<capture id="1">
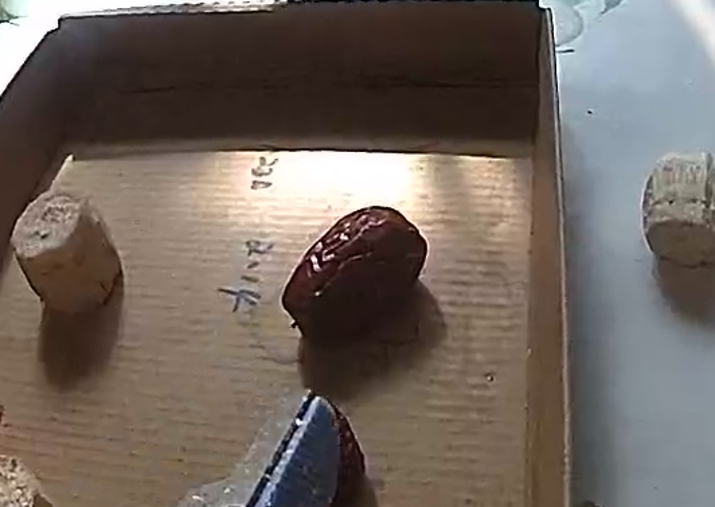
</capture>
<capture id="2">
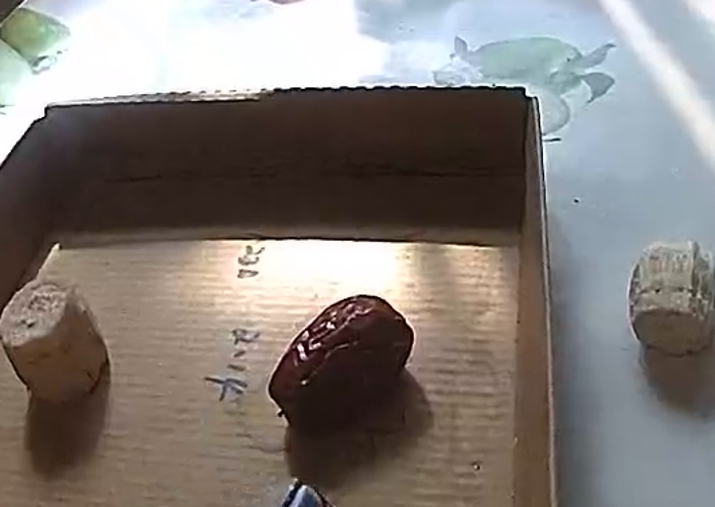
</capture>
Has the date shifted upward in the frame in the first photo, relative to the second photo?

yes

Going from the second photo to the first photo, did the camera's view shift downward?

yes

